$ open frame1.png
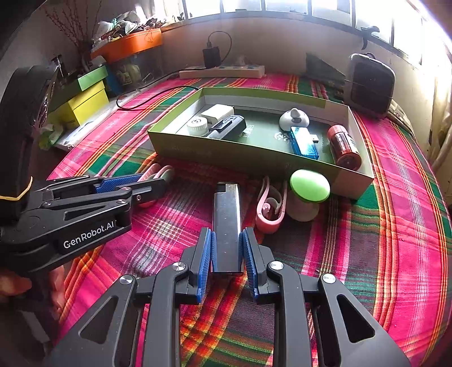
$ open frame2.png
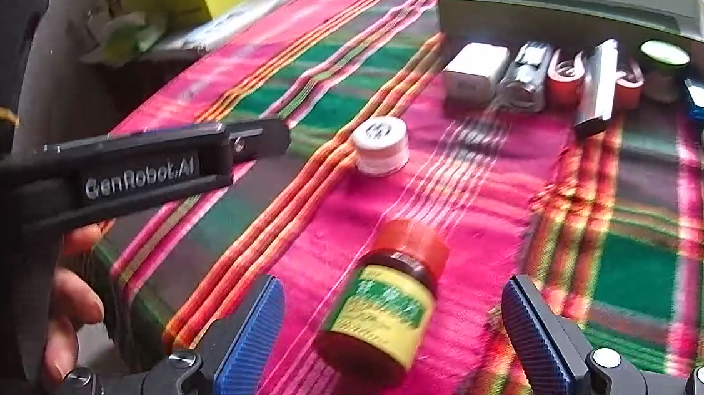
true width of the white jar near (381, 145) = 2.7 cm
